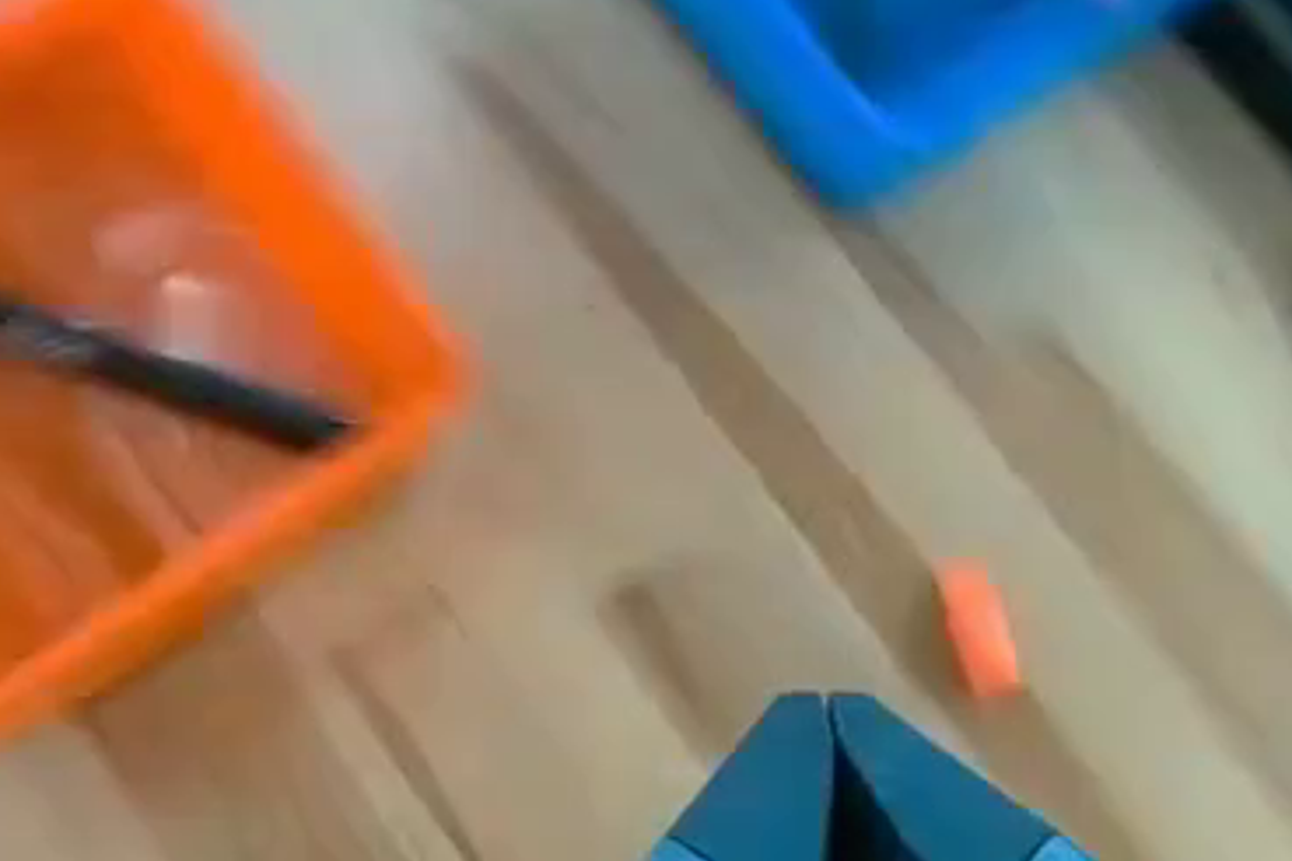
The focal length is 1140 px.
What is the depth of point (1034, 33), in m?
0.226
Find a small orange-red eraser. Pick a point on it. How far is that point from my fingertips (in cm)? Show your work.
Where the fingertips would meet: at (842, 739), depth ~ 10.9 cm
Small orange-red eraser: at (975, 614), depth ~ 22.5 cm
Ahead = object depth - fingertip depth = 22.5 - 10.9 = 11.6 cm
Right of the fingertips ~ 3.7 cm
Down from the fingertips ~ -0.5 cm
Total distance = sqrt(ahead**2 + right**2 + down**2) = sqrt(11.6**2 + 3.7**2 + (-0.5)**2) = 12.2 cm
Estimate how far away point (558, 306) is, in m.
0.235
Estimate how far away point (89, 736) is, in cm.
21.2
